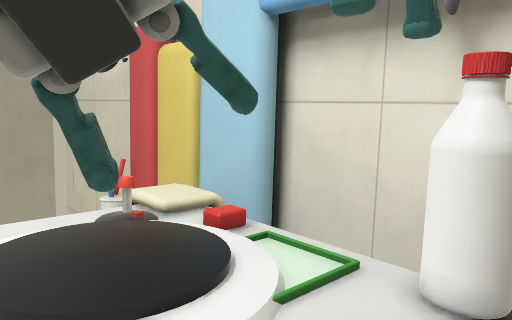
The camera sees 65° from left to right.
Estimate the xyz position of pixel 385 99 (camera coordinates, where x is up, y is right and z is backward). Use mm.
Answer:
(126, 269, -828)

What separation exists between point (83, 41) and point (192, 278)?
0.332m

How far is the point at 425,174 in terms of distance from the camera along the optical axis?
778mm

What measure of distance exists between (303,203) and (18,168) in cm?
334.3

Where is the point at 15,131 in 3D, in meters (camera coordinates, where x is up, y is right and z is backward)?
(0.248, -2.092, -3.464)

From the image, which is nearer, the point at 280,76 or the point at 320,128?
the point at 320,128

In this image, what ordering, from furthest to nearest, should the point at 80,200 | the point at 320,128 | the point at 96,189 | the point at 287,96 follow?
the point at 80,200 > the point at 287,96 > the point at 320,128 > the point at 96,189

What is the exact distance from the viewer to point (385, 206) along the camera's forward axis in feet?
2.768

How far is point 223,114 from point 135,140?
0.438 m

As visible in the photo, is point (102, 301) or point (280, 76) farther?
point (280, 76)

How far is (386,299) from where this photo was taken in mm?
461

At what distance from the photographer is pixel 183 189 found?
35.53 inches

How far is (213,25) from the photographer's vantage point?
1047mm

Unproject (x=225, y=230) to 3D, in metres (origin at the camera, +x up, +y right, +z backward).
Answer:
(-0.117, -0.050, -0.659)

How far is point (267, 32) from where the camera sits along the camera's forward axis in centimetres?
94.8

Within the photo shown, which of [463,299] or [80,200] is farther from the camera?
[80,200]

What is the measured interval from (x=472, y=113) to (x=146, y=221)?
18.84 inches

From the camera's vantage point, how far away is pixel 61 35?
5.28 inches

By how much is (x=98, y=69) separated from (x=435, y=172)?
1.289 ft

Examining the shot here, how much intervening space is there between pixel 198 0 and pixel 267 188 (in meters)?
0.671

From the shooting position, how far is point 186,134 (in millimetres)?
1171

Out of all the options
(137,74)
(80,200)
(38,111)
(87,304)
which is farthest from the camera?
(38,111)

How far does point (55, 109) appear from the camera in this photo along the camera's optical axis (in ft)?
0.609
